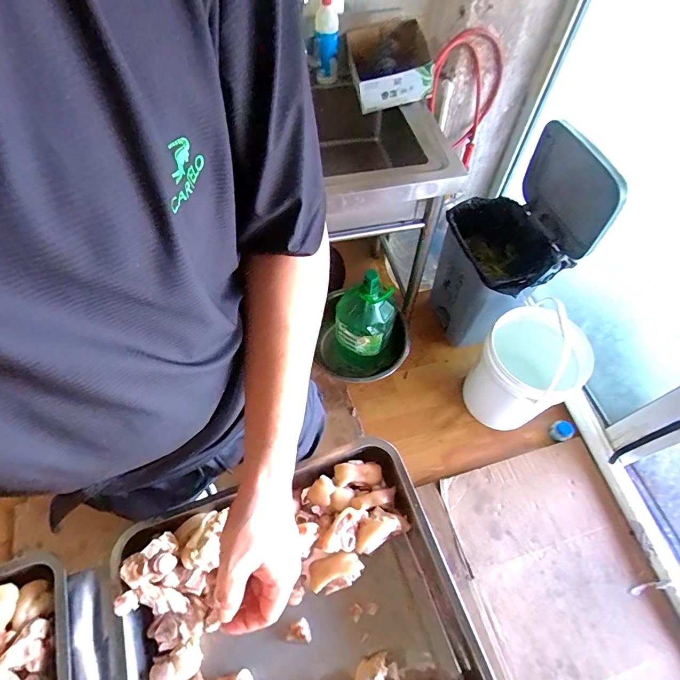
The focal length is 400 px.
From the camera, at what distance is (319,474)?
56.9 centimetres

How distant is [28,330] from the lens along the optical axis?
20.0 centimetres

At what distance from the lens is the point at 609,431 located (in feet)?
4.526

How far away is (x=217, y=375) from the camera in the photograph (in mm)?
349

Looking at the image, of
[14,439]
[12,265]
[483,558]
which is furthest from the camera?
[483,558]

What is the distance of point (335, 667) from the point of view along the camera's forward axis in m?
0.504

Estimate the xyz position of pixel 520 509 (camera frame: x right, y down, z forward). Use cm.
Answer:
(60.3, 56.7, 134.5)

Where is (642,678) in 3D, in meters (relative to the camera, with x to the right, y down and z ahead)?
(0.816, 0.911, 1.084)

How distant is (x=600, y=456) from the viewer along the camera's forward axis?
1392mm

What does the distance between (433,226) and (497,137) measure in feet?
2.232

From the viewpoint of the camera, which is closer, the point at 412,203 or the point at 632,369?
the point at 412,203

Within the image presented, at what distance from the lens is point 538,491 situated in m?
1.370

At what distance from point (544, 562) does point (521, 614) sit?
17.1 cm

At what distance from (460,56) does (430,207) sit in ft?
1.894

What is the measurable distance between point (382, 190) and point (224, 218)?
0.852 m

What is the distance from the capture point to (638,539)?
126.8cm

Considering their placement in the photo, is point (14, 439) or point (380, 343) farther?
point (380, 343)

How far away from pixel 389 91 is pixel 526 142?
23.40 inches

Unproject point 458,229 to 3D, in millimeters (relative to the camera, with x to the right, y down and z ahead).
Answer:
(411, -383, 1391)

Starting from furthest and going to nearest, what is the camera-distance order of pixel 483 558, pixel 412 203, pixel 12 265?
pixel 483 558 > pixel 412 203 > pixel 12 265

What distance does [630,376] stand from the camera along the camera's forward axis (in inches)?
51.03

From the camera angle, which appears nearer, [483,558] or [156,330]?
[156,330]

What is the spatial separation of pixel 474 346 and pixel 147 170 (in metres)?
1.614
